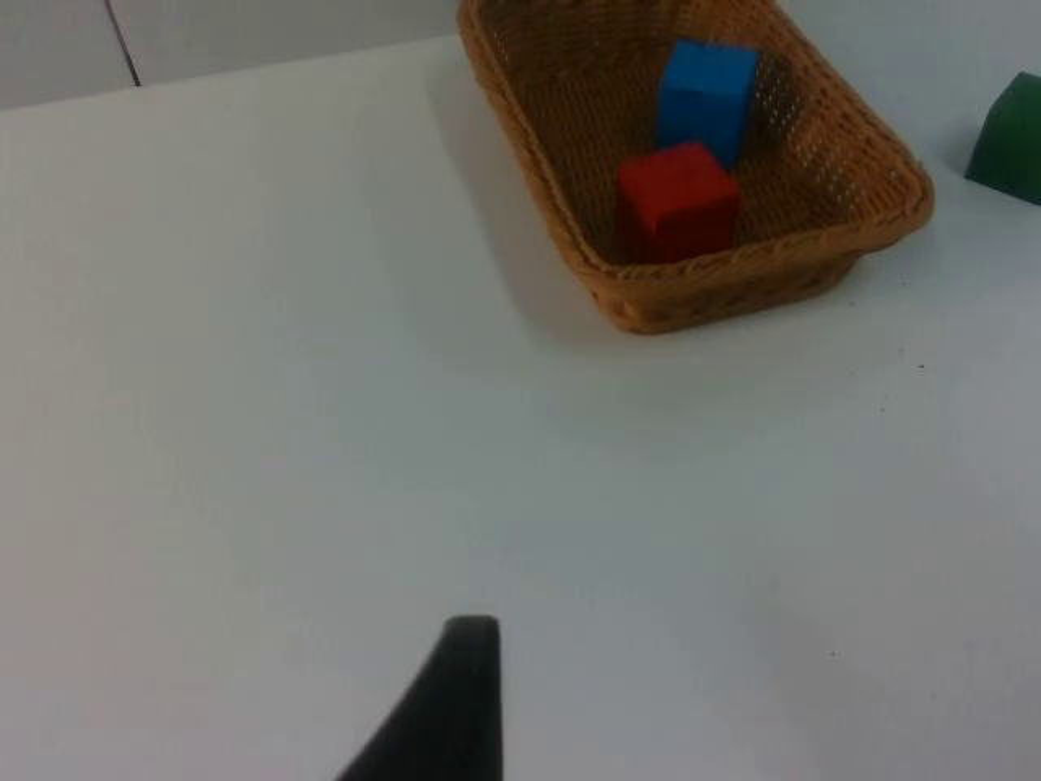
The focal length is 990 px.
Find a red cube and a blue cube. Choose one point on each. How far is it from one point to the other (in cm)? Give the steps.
Red cube: at (677, 196), depth ≈ 52.2 cm
Blue cube: at (709, 77), depth ≈ 58.6 cm
Gap across the image ≈ 8.7 cm
Depth gap = 58.6 − 52.2 = 6.4 cm
Distance = √(gap across the image² + depth gap²) = √(8.7² + 6.4²) = 10.8 cm
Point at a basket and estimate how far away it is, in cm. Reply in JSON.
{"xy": [570, 69], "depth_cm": 68.4}
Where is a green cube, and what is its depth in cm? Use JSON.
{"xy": [1006, 158], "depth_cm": 59.4}
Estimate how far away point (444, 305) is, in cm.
56.5
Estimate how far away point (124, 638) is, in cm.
43.7
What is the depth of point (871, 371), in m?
0.52
